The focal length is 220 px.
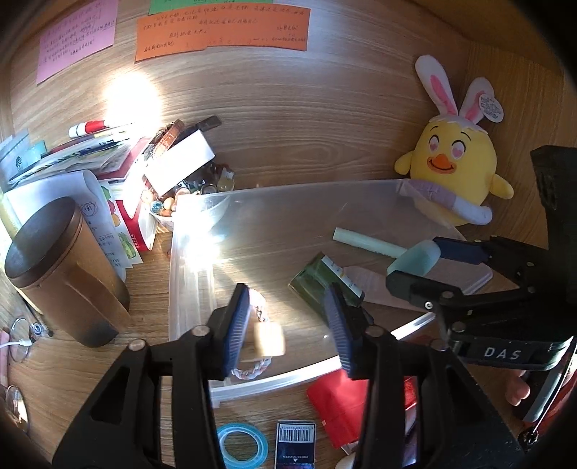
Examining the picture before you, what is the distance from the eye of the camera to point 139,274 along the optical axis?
0.662 feet

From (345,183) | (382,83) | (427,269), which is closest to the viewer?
(427,269)

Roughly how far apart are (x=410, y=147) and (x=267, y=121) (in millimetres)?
265

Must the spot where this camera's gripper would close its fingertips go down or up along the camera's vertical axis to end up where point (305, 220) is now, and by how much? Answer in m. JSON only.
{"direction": "up", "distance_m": 0.048}

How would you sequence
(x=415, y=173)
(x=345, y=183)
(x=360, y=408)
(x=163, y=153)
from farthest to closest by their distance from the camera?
(x=415, y=173), (x=345, y=183), (x=163, y=153), (x=360, y=408)

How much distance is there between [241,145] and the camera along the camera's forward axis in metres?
0.273

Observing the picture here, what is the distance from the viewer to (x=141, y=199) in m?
0.201

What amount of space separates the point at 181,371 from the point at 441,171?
344 millimetres

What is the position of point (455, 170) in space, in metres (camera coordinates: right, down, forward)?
(0.233, -0.086, 0.233)

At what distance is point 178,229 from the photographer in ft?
0.497

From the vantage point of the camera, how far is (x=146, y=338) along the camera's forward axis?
5.99 inches

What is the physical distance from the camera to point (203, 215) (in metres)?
0.191

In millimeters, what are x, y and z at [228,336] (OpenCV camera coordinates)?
(-22, 39, 74)

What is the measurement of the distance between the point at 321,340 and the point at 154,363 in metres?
0.137

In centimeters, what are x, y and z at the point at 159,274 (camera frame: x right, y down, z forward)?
(-13.7, 4.5, 20.7)

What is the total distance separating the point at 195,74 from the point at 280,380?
294mm

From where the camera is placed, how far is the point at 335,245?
9.84 inches

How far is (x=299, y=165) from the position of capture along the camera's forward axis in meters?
0.316

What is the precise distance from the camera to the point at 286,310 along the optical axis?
7.38 inches

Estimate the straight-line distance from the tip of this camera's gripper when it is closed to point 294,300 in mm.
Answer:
71

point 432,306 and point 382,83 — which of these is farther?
point 382,83

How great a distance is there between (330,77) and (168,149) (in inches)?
8.63

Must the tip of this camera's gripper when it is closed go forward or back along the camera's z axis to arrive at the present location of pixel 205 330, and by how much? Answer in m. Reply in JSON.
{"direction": "back", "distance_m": 0.057}

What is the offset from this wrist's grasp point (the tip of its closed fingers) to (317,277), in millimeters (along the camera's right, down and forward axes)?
(22, -3, 27)

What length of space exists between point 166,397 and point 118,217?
0.168 meters

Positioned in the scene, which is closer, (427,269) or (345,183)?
(427,269)
